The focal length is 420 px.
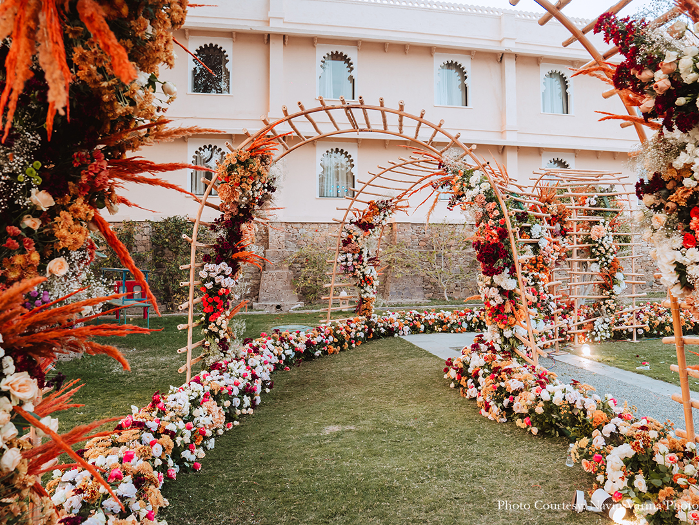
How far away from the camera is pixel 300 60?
13.2m

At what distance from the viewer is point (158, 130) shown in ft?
5.62

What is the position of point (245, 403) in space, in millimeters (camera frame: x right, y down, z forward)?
(-1054, 1434, 4278)

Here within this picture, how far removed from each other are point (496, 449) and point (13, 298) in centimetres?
338

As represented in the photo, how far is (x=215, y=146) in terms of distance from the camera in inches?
517

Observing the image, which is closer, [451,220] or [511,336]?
[511,336]

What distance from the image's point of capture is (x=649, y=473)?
238 centimetres

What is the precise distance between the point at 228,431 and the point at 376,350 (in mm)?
3657

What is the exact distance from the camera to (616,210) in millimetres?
6912

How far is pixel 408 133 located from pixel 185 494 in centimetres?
1356

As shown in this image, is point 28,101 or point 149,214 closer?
point 28,101

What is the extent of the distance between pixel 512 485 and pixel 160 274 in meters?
11.7

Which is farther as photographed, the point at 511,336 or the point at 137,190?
the point at 137,190

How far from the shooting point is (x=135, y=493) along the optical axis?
2355mm

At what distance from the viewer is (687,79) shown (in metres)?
1.88

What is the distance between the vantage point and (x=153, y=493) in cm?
245

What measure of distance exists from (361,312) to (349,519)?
585 cm

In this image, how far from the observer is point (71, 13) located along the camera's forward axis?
1411 millimetres

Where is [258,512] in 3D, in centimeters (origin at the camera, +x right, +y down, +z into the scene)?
(-57, 157, 265)

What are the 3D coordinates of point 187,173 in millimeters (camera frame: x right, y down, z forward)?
(-5025, -2765, 13124)

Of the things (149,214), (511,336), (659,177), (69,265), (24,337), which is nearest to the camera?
(24,337)

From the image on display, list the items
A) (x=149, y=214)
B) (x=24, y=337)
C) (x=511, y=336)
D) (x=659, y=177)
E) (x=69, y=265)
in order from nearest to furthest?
(x=24, y=337) → (x=69, y=265) → (x=659, y=177) → (x=511, y=336) → (x=149, y=214)

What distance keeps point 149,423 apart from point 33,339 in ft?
6.48
